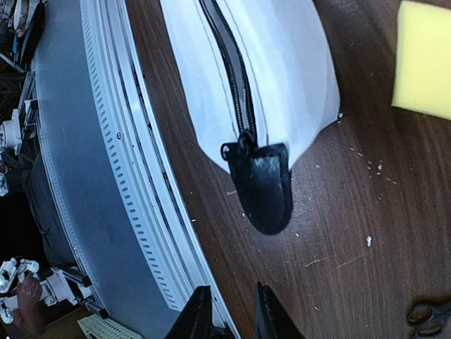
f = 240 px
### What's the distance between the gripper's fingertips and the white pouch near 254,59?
About 9.8 centimetres.

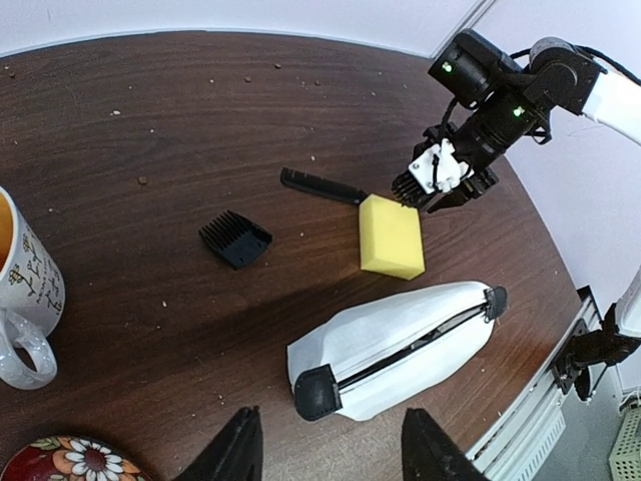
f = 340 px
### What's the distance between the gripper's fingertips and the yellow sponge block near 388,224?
About 30.6 centimetres.

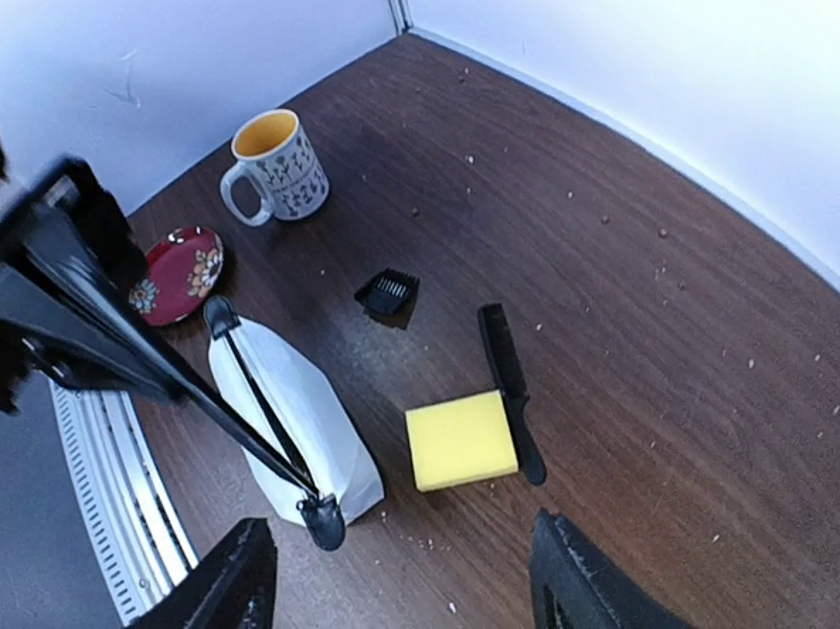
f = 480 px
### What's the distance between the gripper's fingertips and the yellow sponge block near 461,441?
About 30.8 centimetres.

